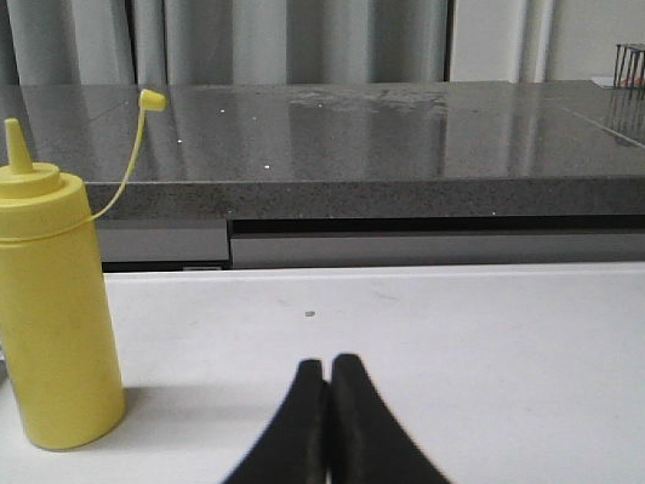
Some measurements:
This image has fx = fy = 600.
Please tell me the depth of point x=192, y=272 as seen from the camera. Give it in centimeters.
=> 61.0 centimeters.
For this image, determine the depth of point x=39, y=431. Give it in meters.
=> 0.374 meters.
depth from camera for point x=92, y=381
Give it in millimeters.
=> 379 millimeters.
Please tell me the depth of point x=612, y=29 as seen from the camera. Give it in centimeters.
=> 112.6 centimeters.
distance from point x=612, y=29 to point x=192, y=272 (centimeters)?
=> 95.4 centimeters.
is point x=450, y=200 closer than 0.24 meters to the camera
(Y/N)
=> N.
